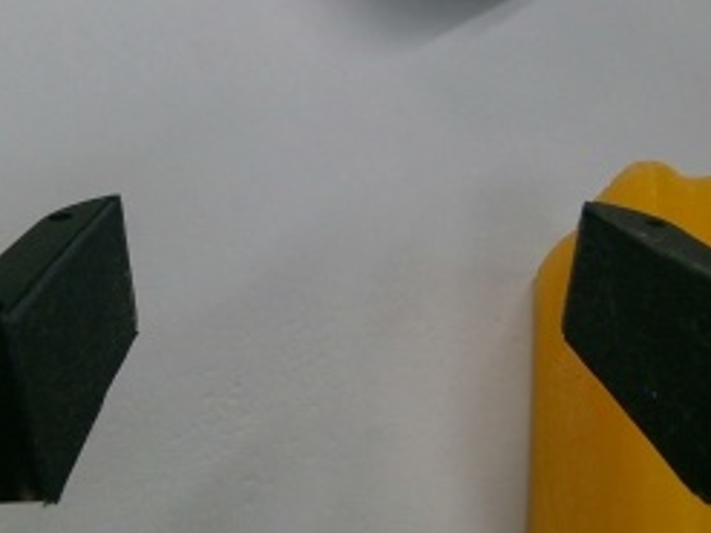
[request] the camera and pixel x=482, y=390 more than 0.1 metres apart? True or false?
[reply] True
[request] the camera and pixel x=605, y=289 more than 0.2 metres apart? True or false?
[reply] False
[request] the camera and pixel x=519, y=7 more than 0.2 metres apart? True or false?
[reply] True
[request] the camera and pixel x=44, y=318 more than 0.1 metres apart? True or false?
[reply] False
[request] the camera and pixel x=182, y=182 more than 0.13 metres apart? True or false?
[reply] True
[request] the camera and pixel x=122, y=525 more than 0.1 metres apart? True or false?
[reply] True
